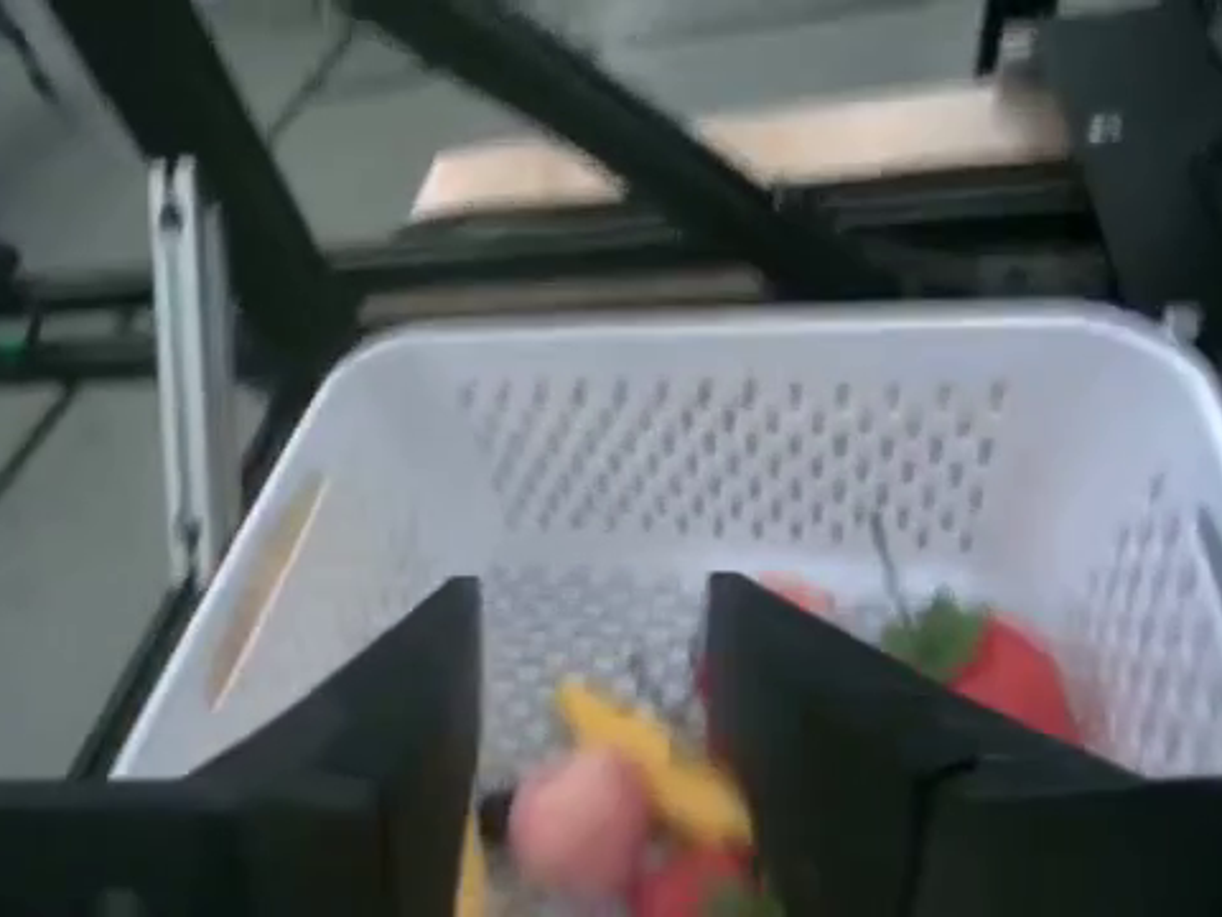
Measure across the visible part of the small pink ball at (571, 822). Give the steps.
Physical span ≈ 3.2 cm
Endpoints: (510, 822), (650, 822)
Span in pixels = 650 - 510 = 140 px
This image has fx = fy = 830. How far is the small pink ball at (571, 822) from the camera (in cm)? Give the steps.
Depth = focal length · physical span / span in pixels = 830 · 3.2 / 140 = 19.0 cm
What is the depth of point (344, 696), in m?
0.071
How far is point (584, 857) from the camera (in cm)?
18.0
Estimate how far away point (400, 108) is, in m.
2.457
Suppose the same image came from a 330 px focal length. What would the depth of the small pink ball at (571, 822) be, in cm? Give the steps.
Depth = focal length · physical span / span in pixels = 330 · 3.2 / 140 = 7.5 cm
